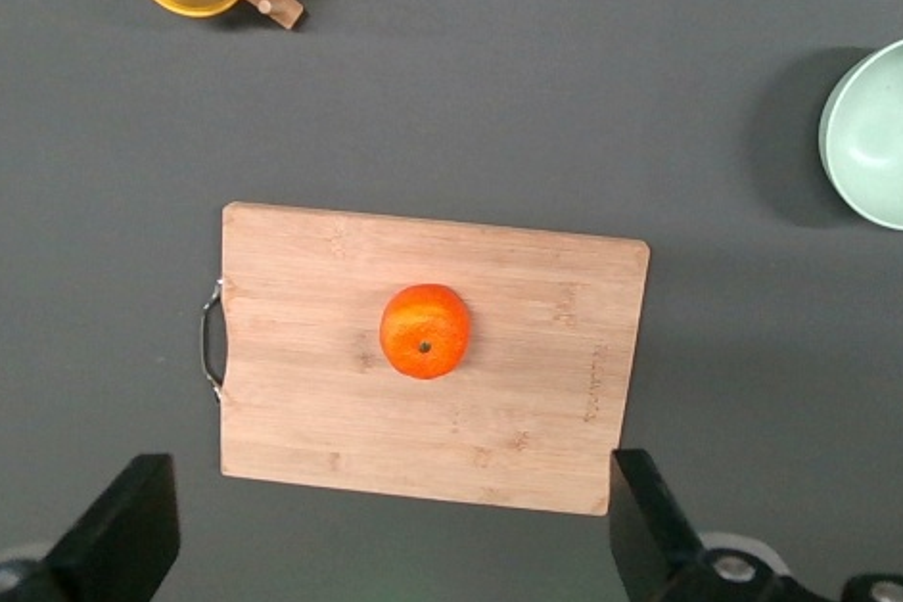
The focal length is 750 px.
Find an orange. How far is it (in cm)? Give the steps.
Location: (426, 317)
Edges: (425, 284), (425, 378)
Apparent span = 378 - 284 = 94 px
True span ≈ 6.9 cm
Distance = focal length × true span / apparent span = 750 × 6.9 / 94 = 55.1 cm
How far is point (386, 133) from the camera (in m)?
0.569
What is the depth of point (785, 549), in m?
0.635
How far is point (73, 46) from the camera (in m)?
0.566
